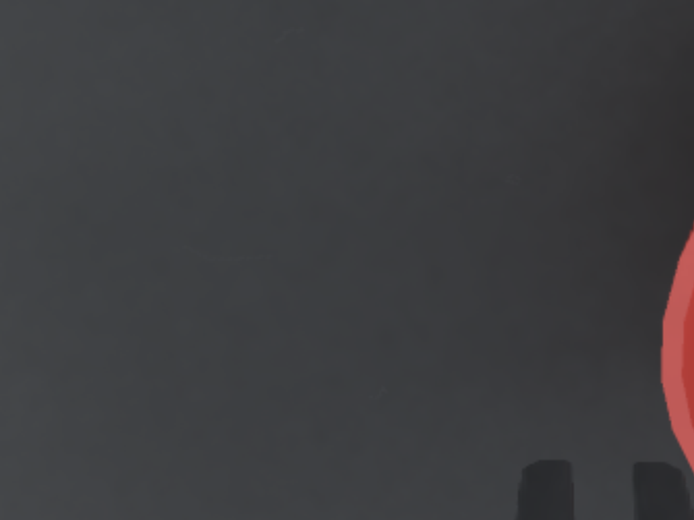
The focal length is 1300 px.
Find the real distance, not the image one, between the surface at (135, 297) and the surface at (510, 255). Approximately 0.067m
depth from camera for the surface at (226, 340) Approximately 0.242m
I want to know how far the surface at (510, 255) is from the camera. Approximately 0.225m
the surface at (376, 394) or the surface at (5, 119) nearer to camera The surface at (5, 119)
Not the pixel distance, the real one: how far is the surface at (376, 394) from the surface at (463, 417)? Approximately 0.018m
